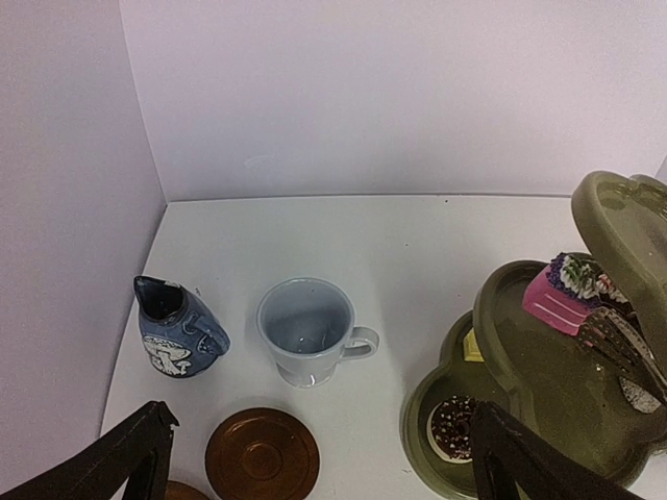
**The brown coaster @ x=261, y=455: less than 60 centimetres from camera?**
Yes.

**Estimate the distance from the camera to the chocolate doughnut @ x=454, y=427. No need to be exact. Don't use digits.**
Twenty-nine centimetres.

**how about the stand @ x=542, y=396, is it farther than 40 centimetres from the camera**
No.

**What is the true 3D distance from the spot at x=415, y=403 to the pale blue cup @ x=307, y=328? No need to be exact. Don't use digits.**
Fourteen centimetres.

